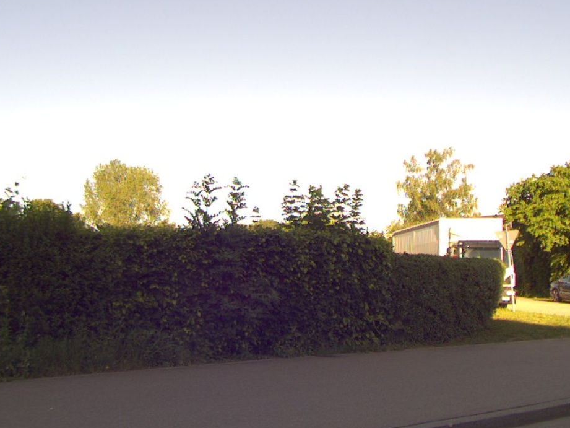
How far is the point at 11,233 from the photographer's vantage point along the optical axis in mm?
8173

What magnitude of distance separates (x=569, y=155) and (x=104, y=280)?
33076 mm

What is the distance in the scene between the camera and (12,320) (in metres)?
8.04

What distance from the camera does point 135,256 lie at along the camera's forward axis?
880 centimetres

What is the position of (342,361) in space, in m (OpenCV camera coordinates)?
(0.85, 2.13, 9.14)

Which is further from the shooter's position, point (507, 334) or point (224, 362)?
point (507, 334)

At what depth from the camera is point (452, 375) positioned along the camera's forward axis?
8.24 meters

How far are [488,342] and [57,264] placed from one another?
7.90m

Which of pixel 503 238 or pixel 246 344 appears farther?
pixel 503 238

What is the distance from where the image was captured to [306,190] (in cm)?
1131

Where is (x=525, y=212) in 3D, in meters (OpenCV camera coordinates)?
(12.74, 0.00, 33.57)

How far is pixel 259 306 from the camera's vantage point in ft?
31.2

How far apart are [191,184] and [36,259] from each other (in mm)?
2545

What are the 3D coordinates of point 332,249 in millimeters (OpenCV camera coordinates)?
(785, 583, 10468)

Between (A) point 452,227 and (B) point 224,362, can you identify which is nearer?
(B) point 224,362

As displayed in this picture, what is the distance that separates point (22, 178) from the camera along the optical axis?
9.39 meters

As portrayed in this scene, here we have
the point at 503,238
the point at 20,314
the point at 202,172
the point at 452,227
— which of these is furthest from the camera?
the point at 452,227

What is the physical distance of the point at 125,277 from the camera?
8724 millimetres

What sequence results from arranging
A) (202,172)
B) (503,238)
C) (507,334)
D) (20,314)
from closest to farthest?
1. (20,314)
2. (202,172)
3. (507,334)
4. (503,238)

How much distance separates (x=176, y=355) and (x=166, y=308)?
70cm

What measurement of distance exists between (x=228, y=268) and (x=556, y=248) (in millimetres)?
29261

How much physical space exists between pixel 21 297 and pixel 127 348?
5.25 feet

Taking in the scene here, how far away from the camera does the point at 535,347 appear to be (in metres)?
11.2
